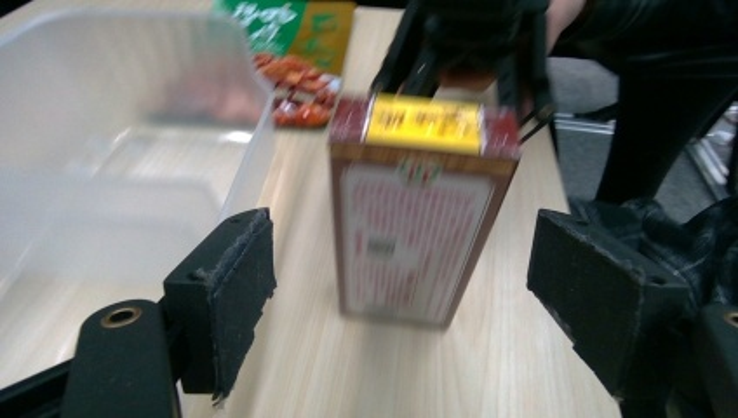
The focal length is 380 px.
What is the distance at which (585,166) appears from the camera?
120.3cm

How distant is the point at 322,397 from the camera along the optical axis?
0.590 ft

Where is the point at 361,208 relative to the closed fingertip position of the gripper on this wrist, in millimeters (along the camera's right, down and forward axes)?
(-12, -8, 23)

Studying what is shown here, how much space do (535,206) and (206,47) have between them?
25.2cm

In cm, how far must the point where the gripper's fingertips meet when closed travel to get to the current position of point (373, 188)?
2.2

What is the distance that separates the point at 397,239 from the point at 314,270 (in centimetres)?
9.1

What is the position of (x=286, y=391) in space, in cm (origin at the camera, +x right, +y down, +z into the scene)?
(-4.0, 8.7, 18.1)

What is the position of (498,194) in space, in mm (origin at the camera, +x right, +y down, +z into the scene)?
(42, -5, 122)

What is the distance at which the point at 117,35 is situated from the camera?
0.829 feet

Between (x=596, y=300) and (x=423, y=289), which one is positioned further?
(x=423, y=289)

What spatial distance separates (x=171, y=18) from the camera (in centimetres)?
24.6

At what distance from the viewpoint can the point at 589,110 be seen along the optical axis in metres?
1.405

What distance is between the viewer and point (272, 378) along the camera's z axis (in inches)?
7.27

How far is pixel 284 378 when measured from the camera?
0.606 feet

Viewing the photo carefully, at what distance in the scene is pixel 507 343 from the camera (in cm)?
19.7

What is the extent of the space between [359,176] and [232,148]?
198 millimetres

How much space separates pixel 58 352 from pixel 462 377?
0.203m

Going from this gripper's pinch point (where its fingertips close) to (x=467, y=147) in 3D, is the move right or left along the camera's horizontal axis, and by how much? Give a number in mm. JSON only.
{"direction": "right", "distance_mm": 19}

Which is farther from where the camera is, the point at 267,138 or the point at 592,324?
the point at 267,138

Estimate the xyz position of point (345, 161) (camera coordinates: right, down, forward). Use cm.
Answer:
(-0.8, -1.5, 12.0)

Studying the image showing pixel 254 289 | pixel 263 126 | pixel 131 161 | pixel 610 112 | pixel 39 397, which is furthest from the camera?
pixel 610 112

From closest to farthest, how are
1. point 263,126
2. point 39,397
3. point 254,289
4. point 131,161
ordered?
point 39,397 < point 254,289 < point 263,126 < point 131,161

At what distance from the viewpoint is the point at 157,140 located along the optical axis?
0.296 metres

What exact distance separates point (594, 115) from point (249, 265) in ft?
5.094

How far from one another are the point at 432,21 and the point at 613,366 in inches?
7.58

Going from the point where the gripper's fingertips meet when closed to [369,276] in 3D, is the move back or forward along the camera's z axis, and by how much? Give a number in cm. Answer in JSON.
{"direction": "forward", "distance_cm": 5.7}

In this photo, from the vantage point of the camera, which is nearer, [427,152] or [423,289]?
[427,152]
